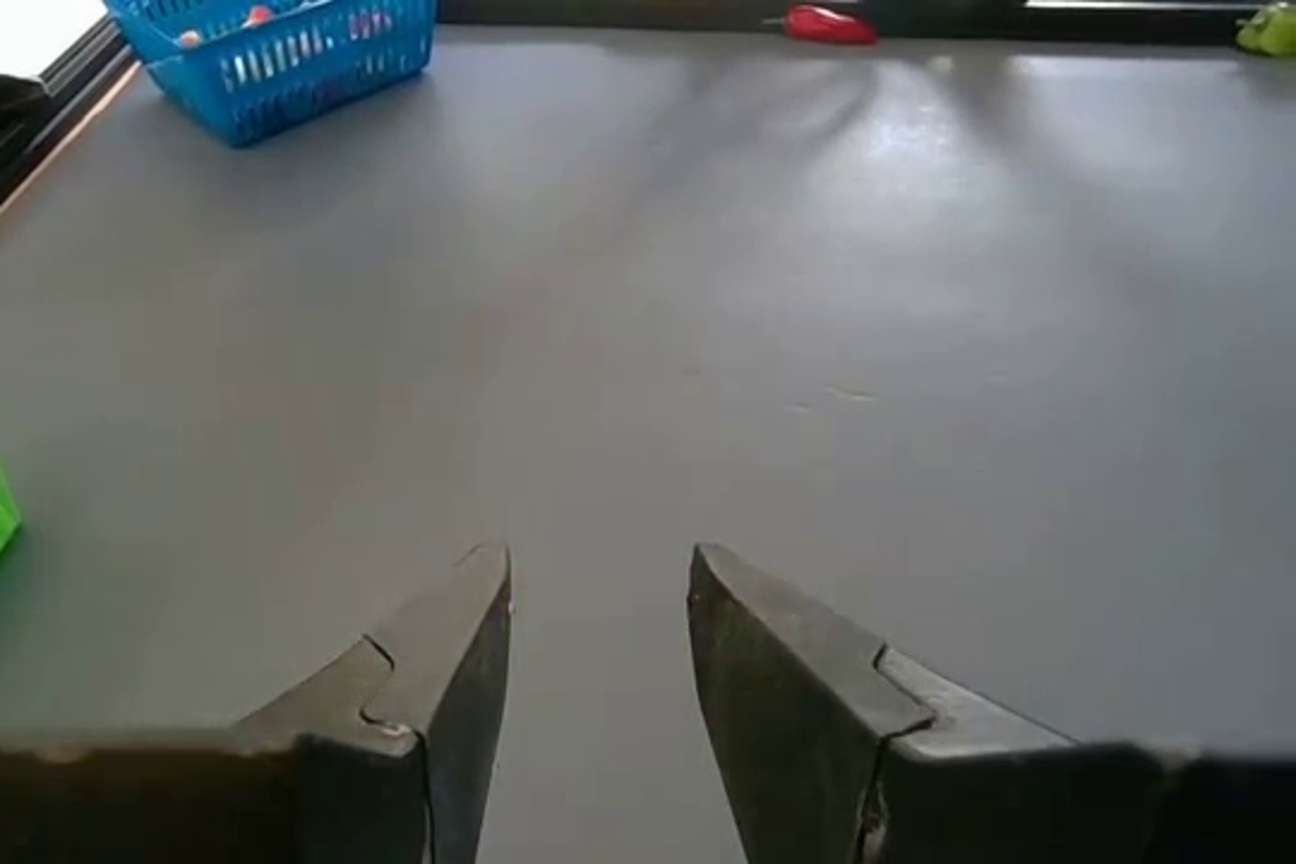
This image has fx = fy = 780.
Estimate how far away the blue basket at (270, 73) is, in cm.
40.2
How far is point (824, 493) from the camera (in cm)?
24.9
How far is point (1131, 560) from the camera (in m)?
0.231
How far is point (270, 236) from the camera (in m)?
0.345
